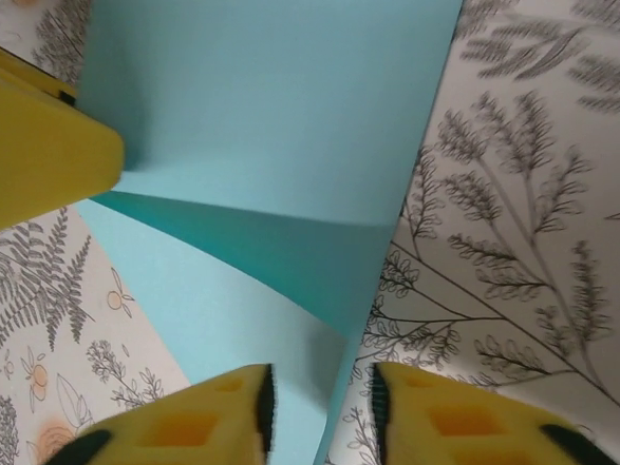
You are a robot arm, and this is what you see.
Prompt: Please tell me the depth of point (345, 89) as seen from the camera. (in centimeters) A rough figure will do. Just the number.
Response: 13

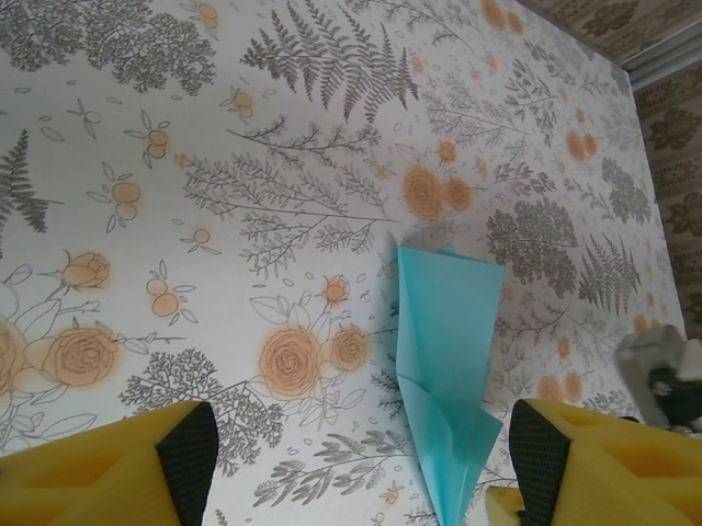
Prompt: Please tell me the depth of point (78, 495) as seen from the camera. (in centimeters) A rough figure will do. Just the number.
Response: 6

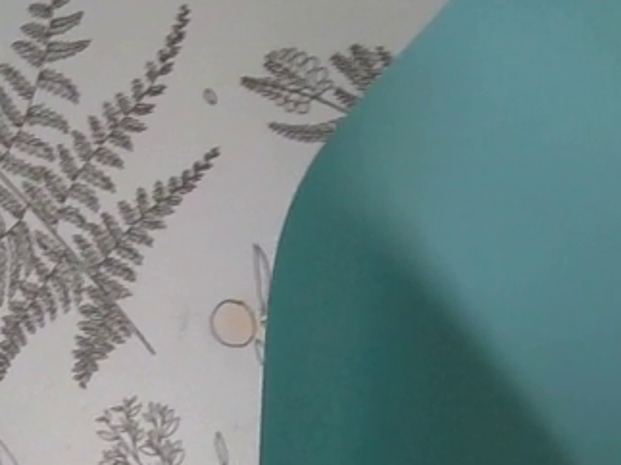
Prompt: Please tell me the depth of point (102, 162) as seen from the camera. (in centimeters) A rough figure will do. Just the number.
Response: 14

